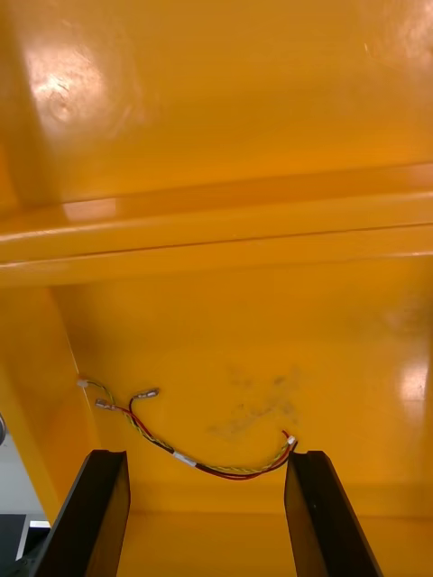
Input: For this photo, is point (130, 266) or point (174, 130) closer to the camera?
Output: Of point (130, 266) and point (174, 130), nearest the camera position is point (130, 266).
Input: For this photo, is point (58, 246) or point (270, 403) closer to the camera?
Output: Of point (58, 246) and point (270, 403), nearest the camera position is point (58, 246).
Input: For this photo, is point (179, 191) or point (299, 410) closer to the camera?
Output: Of point (179, 191) and point (299, 410), nearest the camera position is point (179, 191).
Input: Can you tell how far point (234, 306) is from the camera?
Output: Point (234, 306) lies at roughly 25.3 cm from the camera.
